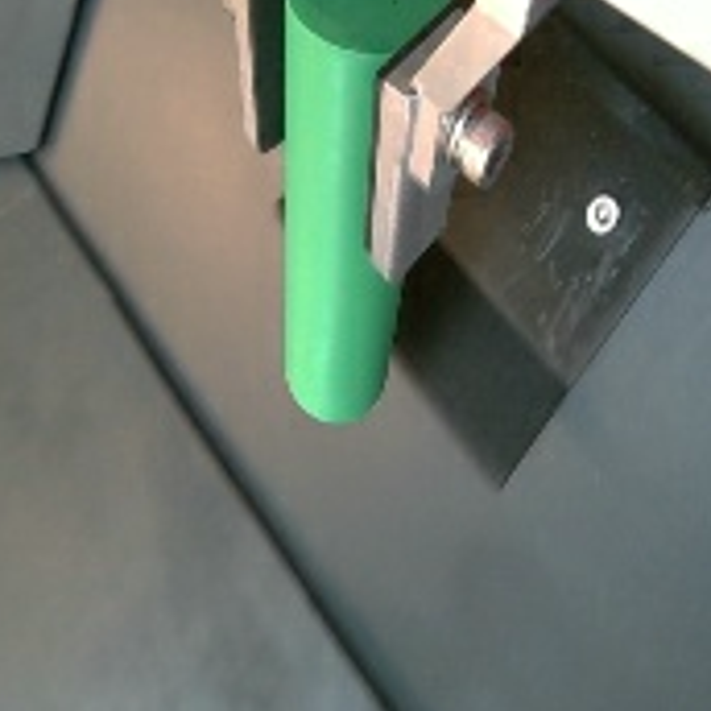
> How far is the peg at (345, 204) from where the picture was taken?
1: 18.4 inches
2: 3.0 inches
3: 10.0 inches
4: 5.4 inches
4
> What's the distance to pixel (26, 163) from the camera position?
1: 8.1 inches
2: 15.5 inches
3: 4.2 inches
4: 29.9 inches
2
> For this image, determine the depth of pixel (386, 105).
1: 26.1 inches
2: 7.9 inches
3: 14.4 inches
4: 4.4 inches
4
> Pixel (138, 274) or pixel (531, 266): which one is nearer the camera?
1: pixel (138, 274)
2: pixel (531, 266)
2
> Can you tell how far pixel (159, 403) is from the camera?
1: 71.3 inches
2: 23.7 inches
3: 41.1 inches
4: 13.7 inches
4
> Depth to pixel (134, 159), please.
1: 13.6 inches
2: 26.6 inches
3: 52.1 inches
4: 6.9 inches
1
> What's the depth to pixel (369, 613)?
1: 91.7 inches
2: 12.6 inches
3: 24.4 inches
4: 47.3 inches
2
